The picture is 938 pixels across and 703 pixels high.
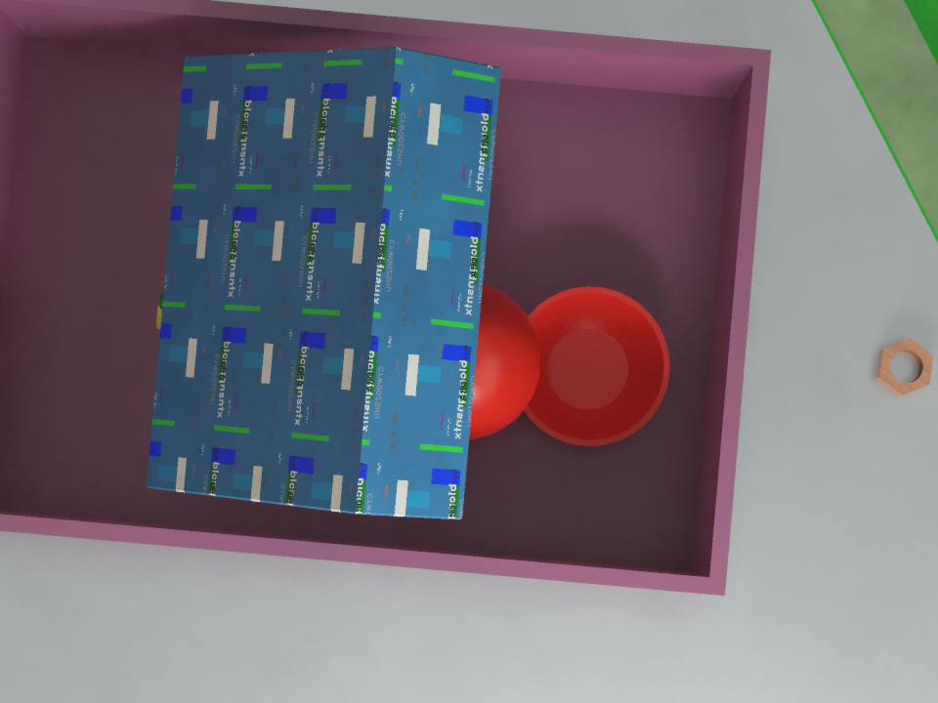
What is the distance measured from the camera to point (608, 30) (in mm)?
1562

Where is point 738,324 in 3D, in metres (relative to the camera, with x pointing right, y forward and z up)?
(0.127, 1.434, 0.013)

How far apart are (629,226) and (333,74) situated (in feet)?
0.820

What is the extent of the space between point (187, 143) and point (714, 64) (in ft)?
0.835

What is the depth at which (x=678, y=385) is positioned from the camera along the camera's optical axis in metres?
1.549

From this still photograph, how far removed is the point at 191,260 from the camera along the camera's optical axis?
1422mm

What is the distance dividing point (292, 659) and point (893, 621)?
30.7 cm

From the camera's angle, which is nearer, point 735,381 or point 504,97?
point 735,381

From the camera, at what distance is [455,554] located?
145.1 cm

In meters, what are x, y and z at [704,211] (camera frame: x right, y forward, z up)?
(0.121, 1.554, 0.072)

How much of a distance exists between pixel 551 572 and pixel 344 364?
0.536 feet

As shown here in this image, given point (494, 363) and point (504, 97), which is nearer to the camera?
point (494, 363)

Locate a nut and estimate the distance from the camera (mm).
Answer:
(921, 359), 1540 mm

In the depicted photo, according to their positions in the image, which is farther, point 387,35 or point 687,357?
point 687,357

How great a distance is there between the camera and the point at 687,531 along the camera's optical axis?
5.071 ft

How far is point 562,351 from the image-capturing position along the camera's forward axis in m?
1.546

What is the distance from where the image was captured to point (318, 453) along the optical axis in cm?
134.5

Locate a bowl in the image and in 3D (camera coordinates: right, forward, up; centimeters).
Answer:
(596, 366), at (6.5, 154.6, -0.8)

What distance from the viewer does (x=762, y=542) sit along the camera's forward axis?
154.8cm
